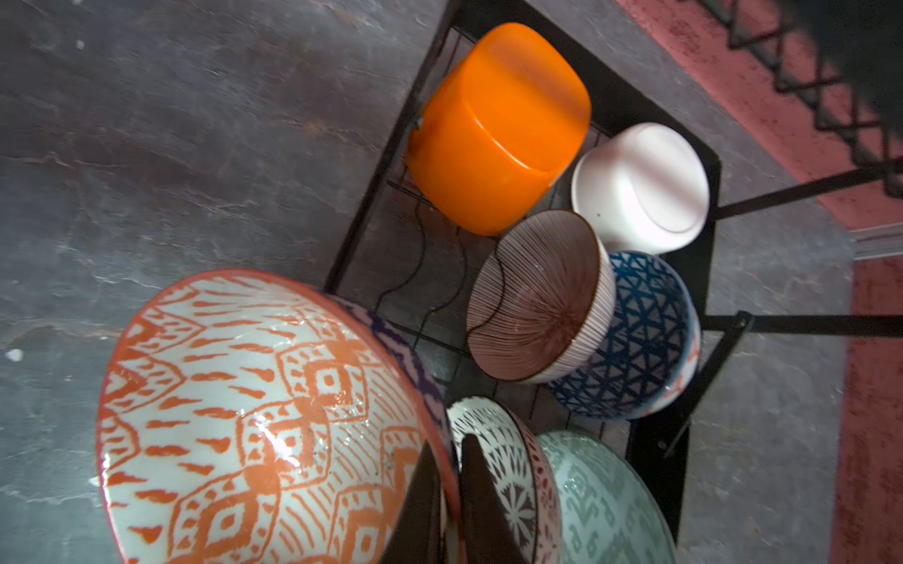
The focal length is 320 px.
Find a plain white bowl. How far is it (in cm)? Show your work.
Position in the image: (639, 185)
Edge pixels: (611, 138), (673, 250)
Size in pixels = √((673 - 611)² + (250 - 138)²) = 128 px
Actual size ≈ 9.8 cm
Depth = focal length × actual size / size in pixels = 320 × 9.8 / 128 = 24.5 cm
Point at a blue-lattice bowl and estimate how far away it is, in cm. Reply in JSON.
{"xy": [645, 337], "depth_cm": 24.4}
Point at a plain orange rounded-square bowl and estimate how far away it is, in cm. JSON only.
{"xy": [498, 127], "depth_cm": 17.7}
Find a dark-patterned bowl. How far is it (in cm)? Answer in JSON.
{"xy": [517, 493], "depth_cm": 15.5}
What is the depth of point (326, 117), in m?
0.249
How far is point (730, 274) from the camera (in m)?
0.389
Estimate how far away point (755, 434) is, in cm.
36.5
